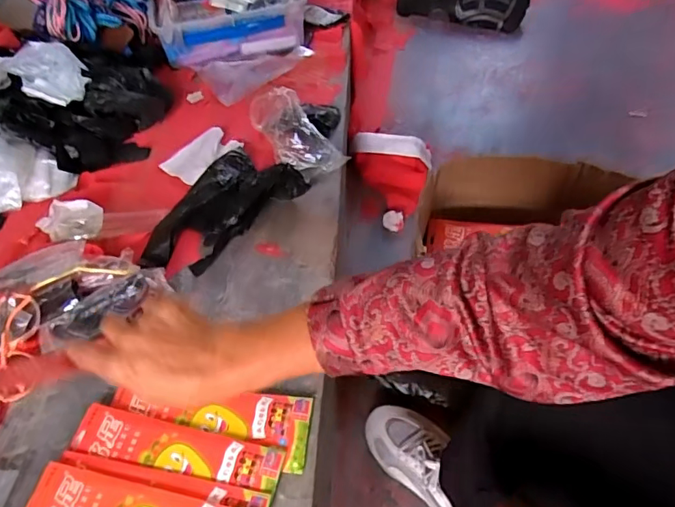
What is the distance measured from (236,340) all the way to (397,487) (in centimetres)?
44.9

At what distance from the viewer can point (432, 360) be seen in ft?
1.159

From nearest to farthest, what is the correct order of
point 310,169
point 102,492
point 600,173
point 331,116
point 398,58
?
point 102,492 < point 600,173 < point 310,169 < point 331,116 < point 398,58

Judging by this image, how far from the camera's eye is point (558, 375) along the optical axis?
314 mm

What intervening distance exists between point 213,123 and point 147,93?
0.461 ft

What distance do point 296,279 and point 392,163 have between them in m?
0.496

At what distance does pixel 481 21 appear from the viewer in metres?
1.758

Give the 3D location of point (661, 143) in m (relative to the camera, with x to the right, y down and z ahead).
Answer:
(0.874, -0.296, 1.389)

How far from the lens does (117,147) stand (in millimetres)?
973

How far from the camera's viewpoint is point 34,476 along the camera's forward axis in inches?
22.32

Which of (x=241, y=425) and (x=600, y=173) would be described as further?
(x=600, y=173)

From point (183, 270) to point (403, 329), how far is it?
1.676ft

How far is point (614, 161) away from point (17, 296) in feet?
4.662

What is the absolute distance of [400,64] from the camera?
1.573m

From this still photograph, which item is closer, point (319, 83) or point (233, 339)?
point (233, 339)

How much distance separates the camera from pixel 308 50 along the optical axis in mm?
1226

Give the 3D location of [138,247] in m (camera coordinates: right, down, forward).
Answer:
(-0.310, -0.010, 0.774)

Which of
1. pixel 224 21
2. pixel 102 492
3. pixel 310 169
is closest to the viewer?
pixel 102 492

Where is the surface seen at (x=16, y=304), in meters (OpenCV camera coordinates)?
(-0.433, 0.068, 0.665)

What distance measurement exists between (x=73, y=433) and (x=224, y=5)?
0.964 meters

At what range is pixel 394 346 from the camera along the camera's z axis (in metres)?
0.354

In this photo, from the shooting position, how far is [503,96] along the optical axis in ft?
4.777

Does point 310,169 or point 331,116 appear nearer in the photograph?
point 310,169
